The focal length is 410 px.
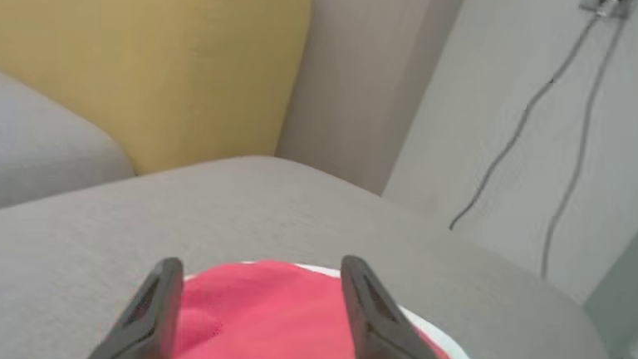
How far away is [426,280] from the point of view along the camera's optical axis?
39.0cm

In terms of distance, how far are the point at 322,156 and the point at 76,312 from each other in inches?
26.33

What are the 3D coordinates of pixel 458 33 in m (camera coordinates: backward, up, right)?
(-0.928, 0.296, 0.281)

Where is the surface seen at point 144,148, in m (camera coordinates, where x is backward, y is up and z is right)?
(-0.615, 0.050, -0.271)

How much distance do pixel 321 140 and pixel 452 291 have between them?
0.500 m

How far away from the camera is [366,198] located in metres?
0.559

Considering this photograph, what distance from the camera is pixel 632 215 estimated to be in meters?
0.817

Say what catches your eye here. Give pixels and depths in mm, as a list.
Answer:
- yellow backrest (87, 31): 623 mm

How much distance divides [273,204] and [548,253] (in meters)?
0.708

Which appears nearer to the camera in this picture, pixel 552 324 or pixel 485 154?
pixel 552 324

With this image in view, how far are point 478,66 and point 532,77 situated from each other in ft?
0.334

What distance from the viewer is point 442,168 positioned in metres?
0.992

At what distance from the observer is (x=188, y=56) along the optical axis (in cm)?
57.1

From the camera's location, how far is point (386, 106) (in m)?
0.774

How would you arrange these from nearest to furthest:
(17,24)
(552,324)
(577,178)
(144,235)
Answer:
(144,235)
(552,324)
(17,24)
(577,178)

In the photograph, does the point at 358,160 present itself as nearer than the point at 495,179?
Yes

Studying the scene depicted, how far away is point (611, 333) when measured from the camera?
704 mm

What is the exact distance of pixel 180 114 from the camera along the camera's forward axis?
595 mm
